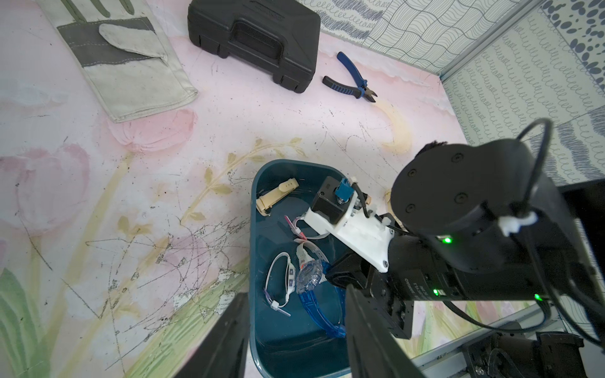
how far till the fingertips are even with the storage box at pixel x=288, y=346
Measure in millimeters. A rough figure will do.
94mm
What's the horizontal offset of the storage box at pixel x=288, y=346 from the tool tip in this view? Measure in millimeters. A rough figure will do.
left 13mm
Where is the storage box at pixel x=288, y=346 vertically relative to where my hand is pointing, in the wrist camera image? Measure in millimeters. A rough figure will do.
down 213mm
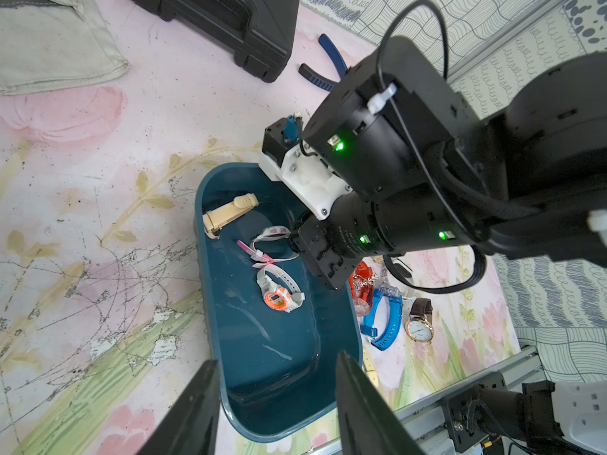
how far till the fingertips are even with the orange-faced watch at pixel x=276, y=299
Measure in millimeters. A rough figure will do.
168mm
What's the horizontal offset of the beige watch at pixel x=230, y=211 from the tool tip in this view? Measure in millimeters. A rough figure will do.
left 52mm
